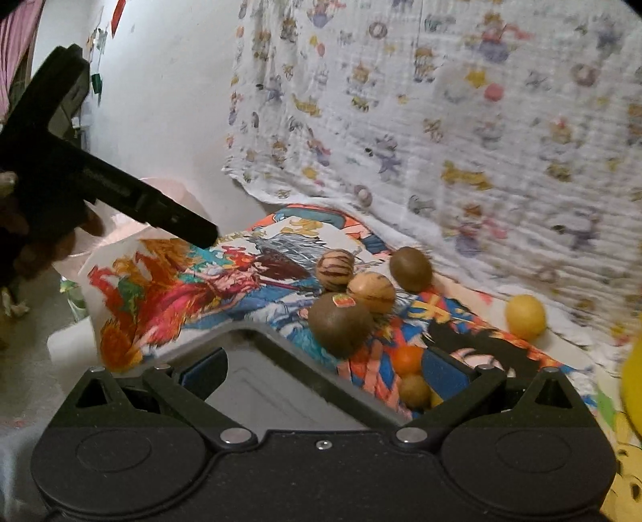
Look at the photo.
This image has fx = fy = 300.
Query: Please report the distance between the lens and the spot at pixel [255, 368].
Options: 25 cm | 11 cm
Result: 25 cm
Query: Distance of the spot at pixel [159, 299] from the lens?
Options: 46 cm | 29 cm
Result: 29 cm
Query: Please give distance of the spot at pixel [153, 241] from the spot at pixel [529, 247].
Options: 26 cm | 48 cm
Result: 48 cm
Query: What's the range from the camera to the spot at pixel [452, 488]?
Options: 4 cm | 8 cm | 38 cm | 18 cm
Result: 4 cm
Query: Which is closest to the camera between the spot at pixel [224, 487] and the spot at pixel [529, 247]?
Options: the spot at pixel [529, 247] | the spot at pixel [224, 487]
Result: the spot at pixel [224, 487]
